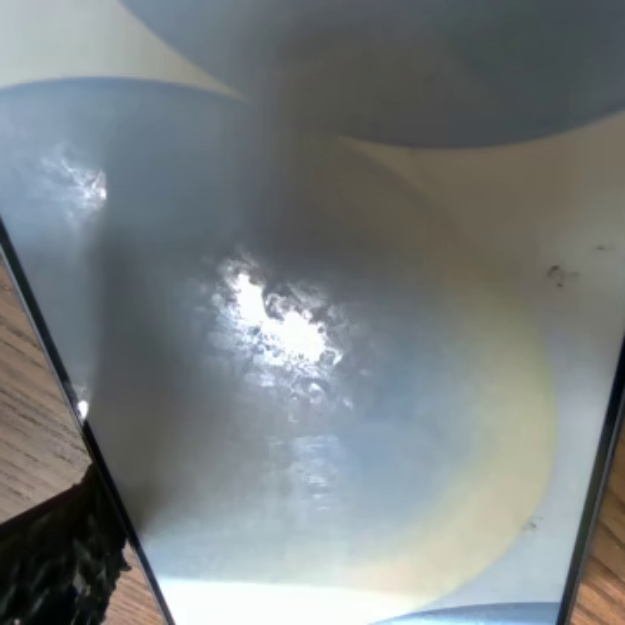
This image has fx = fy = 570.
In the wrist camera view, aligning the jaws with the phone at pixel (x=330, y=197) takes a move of 6 mm left and 56 mm up.
